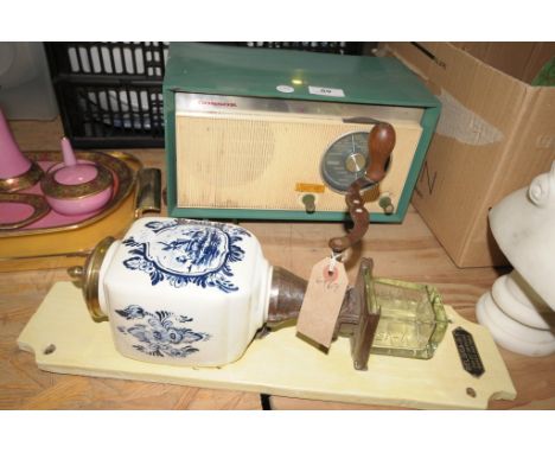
the blue and white ceramic grinder jar at (196, 293) actual length: 25.9 cm
the paper price tag at (323, 301) vs the green radio at (289, 133) bigger: The green radio
the black plastic crate at (128, 89)/the paper price tag at (323, 301) farther from lens: The black plastic crate
the blue and white ceramic grinder jar at (196, 293) breadth: 12.6 cm
the pink ceramic item at (76, 185) width: 7.5 cm
breadth of the paper price tag at (323, 301): 3.4 cm
